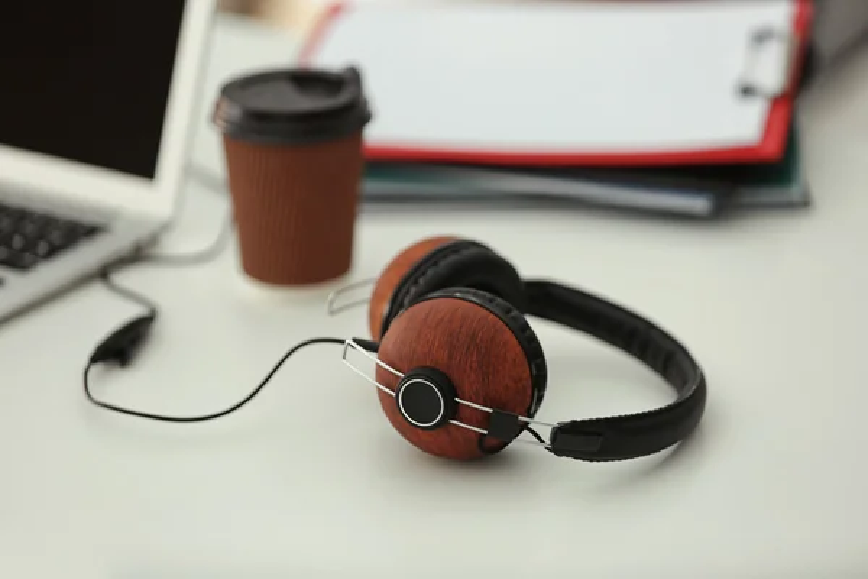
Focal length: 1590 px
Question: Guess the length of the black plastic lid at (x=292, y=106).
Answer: Based on the photo, the length of the black plastic lid at (x=292, y=106) is estimated at 0.085 m.

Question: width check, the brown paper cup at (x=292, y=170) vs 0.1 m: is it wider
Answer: No.

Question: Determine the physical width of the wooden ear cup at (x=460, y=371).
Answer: The true width of the wooden ear cup at (x=460, y=371) is 0.077 m.

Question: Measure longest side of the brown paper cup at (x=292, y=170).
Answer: The length of the brown paper cup at (x=292, y=170) is about 0.120 m.

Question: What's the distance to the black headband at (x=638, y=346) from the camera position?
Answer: The depth of the black headband at (x=638, y=346) is 0.850 m.

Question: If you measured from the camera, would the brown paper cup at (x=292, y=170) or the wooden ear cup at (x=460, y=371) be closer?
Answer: For the brown paper cup at (x=292, y=170) versus the wooden ear cup at (x=460, y=371), closer to the camera is the wooden ear cup.

